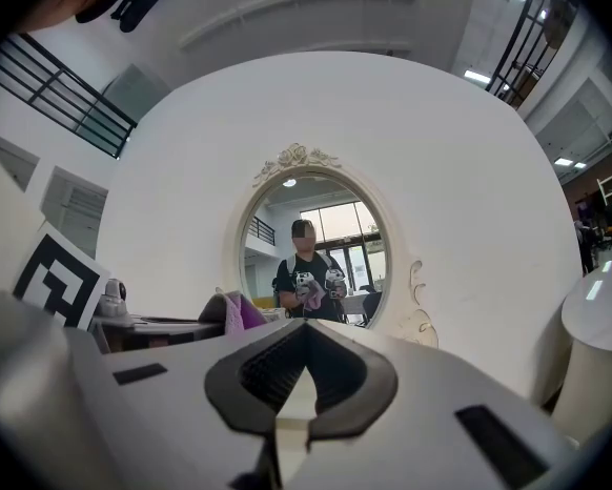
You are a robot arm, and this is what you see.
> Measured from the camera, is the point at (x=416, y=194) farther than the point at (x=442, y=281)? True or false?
True.
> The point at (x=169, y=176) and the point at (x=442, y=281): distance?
48.9 inches.
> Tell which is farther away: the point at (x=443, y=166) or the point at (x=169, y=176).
The point at (x=169, y=176).
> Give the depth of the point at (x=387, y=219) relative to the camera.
15.9 inches.
